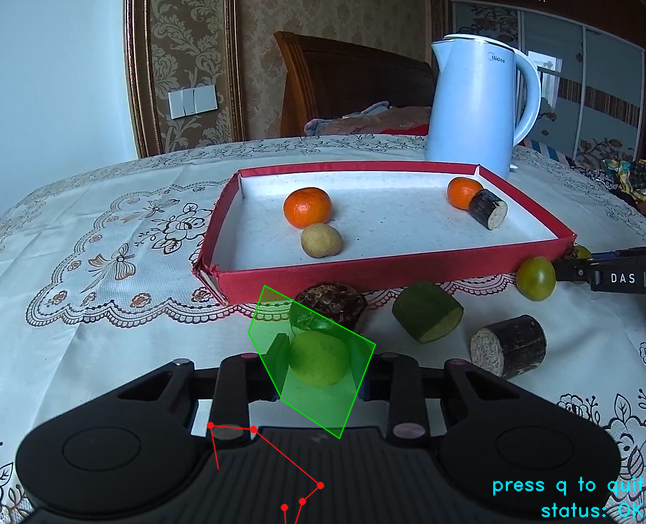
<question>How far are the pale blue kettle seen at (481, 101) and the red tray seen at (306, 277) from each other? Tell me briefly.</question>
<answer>Around 38.9 cm, point to point.</answer>
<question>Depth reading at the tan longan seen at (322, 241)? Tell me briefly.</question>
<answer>The depth is 23.0 cm.</answer>
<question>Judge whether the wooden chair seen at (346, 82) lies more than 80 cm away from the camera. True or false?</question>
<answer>True</answer>
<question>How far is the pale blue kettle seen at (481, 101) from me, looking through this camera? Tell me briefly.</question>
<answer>I'd estimate 36.8 cm.</answer>
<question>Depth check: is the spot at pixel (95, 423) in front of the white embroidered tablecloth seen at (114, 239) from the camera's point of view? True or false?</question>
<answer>True</answer>
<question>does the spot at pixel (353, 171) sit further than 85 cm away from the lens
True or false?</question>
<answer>False</answer>
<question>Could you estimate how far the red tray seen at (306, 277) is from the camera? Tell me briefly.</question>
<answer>It's about 18.8 cm away.</answer>
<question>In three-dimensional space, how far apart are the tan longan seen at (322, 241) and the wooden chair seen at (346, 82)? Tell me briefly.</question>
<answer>Roughly 136.1 cm.</answer>
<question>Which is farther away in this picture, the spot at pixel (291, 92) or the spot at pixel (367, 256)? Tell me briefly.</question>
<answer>I think the spot at pixel (291, 92).</answer>
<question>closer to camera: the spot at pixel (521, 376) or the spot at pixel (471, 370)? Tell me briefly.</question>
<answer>That would be the spot at pixel (471, 370).</answer>
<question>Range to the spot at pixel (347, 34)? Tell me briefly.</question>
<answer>The spot at pixel (347, 34) sits about 133.8 cm away.</answer>
